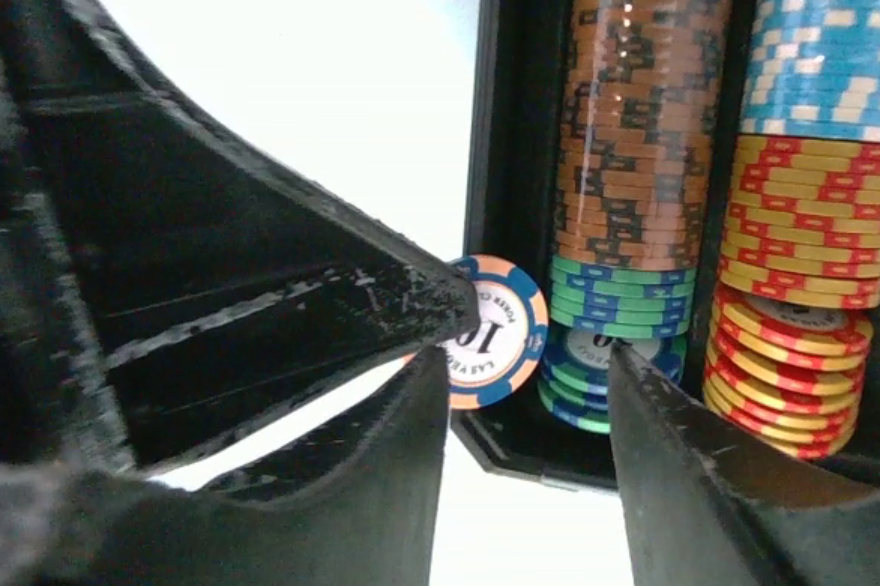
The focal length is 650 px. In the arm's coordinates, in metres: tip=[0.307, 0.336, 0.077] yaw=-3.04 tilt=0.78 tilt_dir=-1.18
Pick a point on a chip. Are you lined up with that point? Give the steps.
Chip: pixel (494, 352)
Where the gripper would land if it went straight down: (544, 345)
Gap right in the picture ≈ -0.012 m
Gap up in the picture ≈ -0.002 m
Picture right, in the arm's axes = (cos(yaw), sin(yaw)) = (cos(-3.04), sin(-3.04)) = (-0.995, -0.101)
Picture up, in the arm's axes = (-sin(yaw), cos(yaw)) = (0.101, -0.995)
Move = gap right × picture right + gap up × picture up = -0.012 × (-0.995, -0.101) + (-0.002) × (0.101, -0.995) = (0.012, 0.003) m
Target = tip + move = (0.307, 0.336) + (0.012, 0.003) = (0.319, 0.339) m
Distance to move = √(0.012² + 0.003²) = 0.012 m
Lined up (within 0.02 m)? 0.012 < 0.02, so yes
